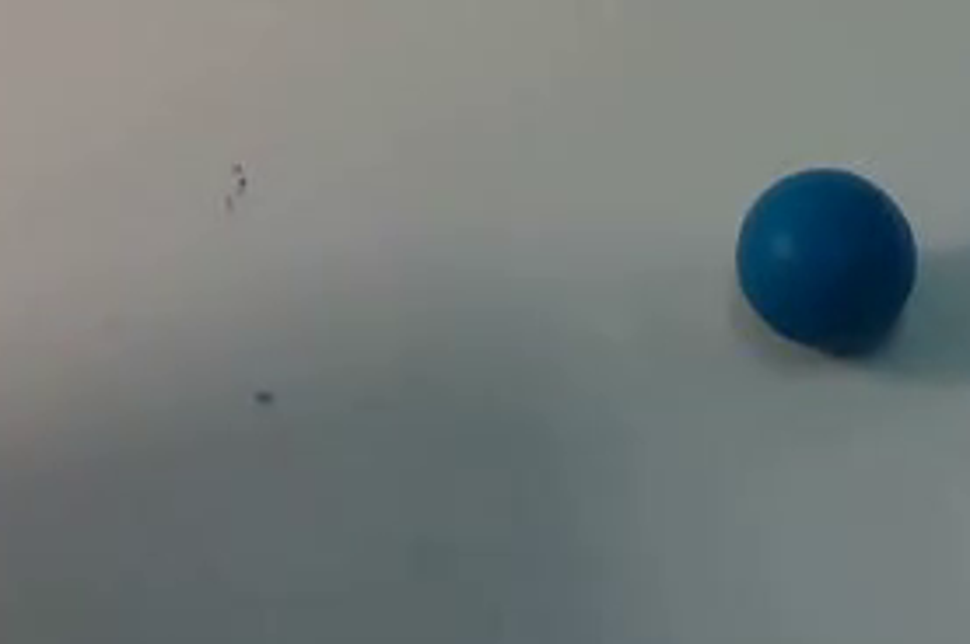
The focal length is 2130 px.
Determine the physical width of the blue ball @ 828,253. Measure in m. 0.044 m
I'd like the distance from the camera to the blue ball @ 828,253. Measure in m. 0.498 m
